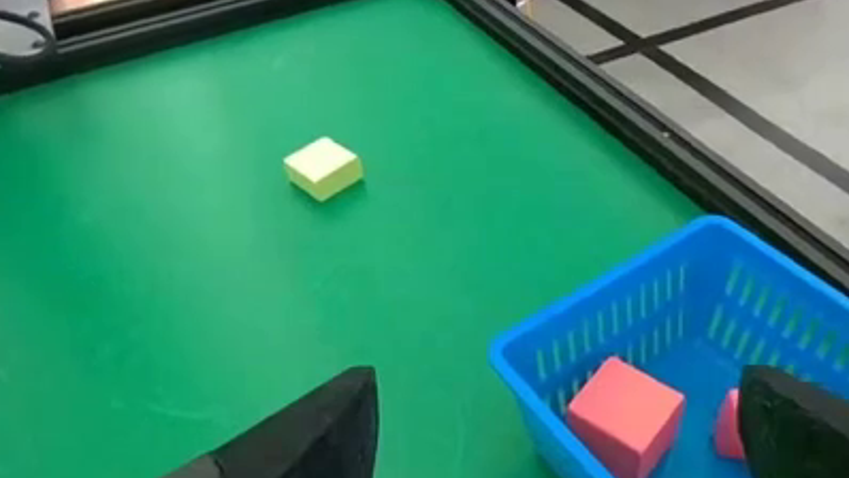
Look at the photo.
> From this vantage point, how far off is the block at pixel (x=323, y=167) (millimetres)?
368 mm
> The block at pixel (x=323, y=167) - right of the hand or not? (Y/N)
N
